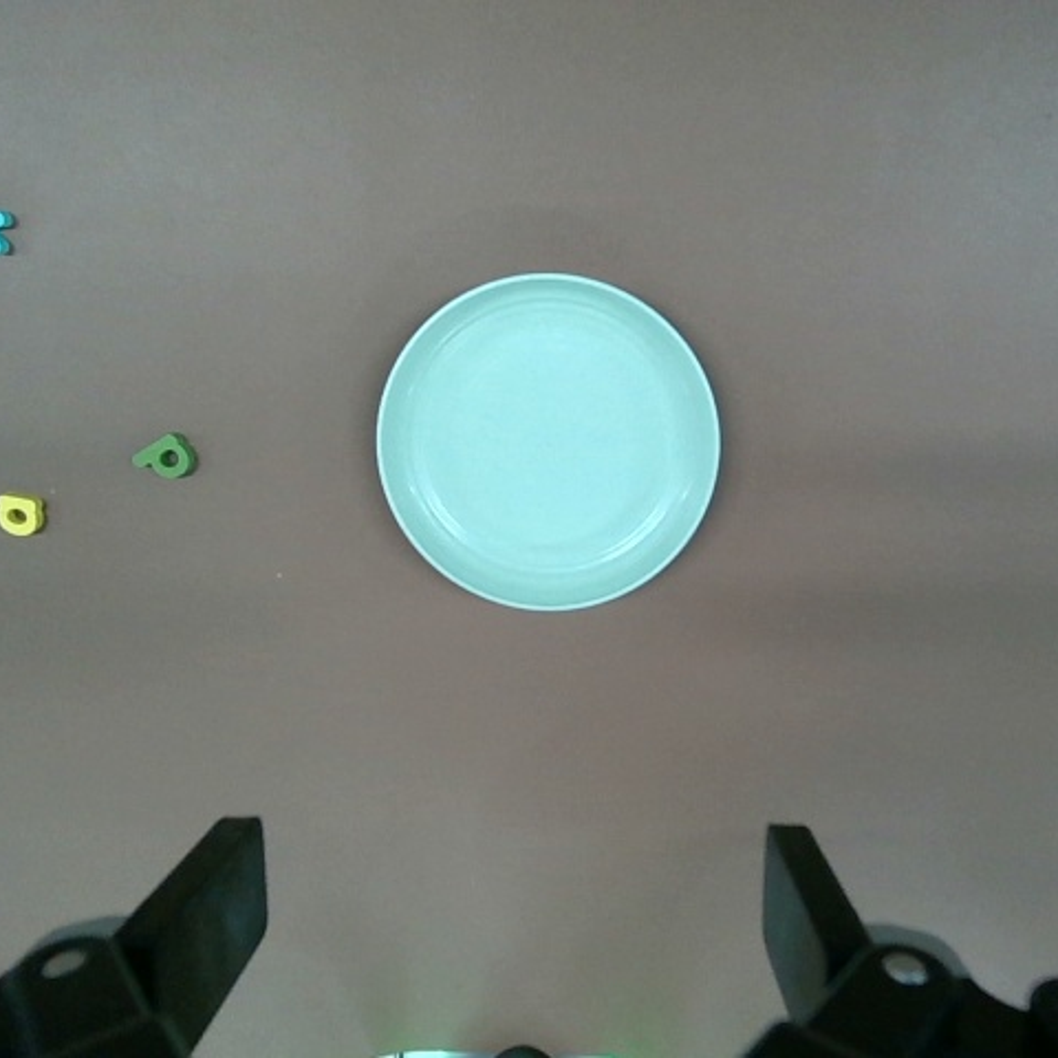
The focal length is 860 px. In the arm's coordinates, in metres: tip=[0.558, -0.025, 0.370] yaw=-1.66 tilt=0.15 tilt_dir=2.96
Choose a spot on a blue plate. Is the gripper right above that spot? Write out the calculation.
Blue plate: pixel (552, 428)
Spot straight below the gripper: (561, 470)
Error right in the picture ≈ -0.005 m
Error up in the picture ≈ 0.026 m
Picture right, in the arm's axes = (cos(yaw), sin(yaw)) = (cos(-1.66), sin(-1.66)) = (-0.089, -0.996)
Picture up, in the arm's axes = (-sin(yaw), cos(yaw)) = (0.996, -0.089)
Move = error right × picture right + error up × picture up = -0.005 × (-0.089, -0.996) + 0.026 × (0.996, -0.089) = (0.026, 0.003) m
Goal = tip + move = (0.558, -0.025) + (0.026, 0.003) = (0.584, -0.022) m
Distance to move = √(0.026² + 0.003²) = 0.026 m
Lined up (within 0.02 m)? 0.026 ≥ 0.02, so no
